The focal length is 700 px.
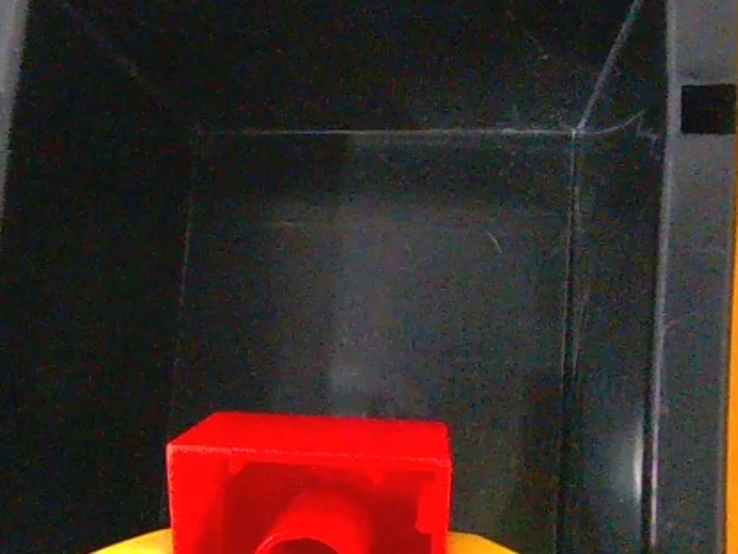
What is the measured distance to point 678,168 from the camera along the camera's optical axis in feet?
0.32

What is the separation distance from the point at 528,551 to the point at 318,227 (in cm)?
9.1

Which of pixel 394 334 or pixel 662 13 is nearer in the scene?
pixel 662 13

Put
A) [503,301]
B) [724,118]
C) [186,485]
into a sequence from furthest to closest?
[503,301] → [724,118] → [186,485]

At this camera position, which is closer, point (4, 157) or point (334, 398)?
point (4, 157)

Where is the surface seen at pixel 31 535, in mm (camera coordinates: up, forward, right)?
(-46, 117, -60)

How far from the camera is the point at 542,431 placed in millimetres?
164

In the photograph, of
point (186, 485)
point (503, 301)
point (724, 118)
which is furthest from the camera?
point (503, 301)

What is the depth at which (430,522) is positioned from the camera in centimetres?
7.5

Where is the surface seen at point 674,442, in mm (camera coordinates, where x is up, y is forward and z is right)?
(-21, 93, 39)

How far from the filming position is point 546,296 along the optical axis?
0.17 m

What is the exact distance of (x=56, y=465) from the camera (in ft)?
0.41

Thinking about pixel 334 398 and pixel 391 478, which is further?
pixel 334 398

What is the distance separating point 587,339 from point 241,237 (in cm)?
8.7

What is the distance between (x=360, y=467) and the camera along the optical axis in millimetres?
74

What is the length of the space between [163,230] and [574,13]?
0.10 meters

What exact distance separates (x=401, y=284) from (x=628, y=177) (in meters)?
0.07

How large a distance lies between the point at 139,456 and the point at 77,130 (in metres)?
0.07

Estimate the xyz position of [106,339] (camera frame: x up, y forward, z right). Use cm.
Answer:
(-1.3, 14.1, -5.5)

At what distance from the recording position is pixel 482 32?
12.9 cm

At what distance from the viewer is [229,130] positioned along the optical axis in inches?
7.21

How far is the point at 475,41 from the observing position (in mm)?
133
